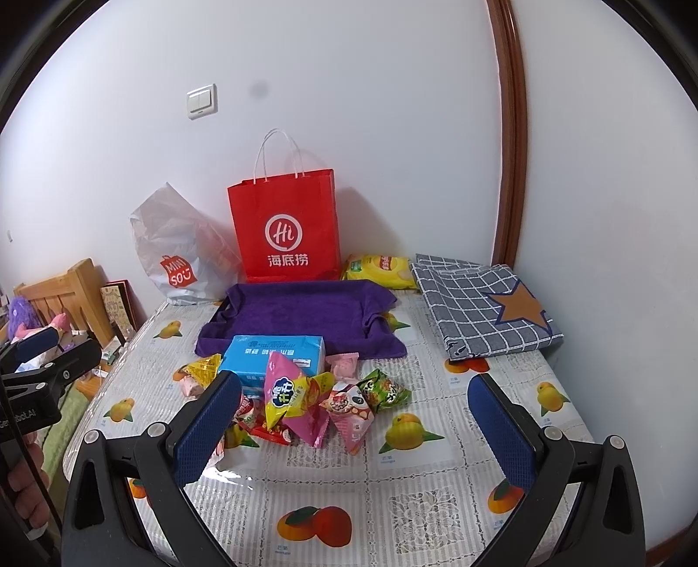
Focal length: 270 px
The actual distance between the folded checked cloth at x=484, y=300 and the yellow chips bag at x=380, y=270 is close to 25.5 cm.
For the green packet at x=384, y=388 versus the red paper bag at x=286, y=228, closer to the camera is the green packet.
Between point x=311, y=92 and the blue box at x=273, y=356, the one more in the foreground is the blue box at x=273, y=356.
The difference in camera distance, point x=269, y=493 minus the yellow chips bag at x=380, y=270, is -38.7 cm.
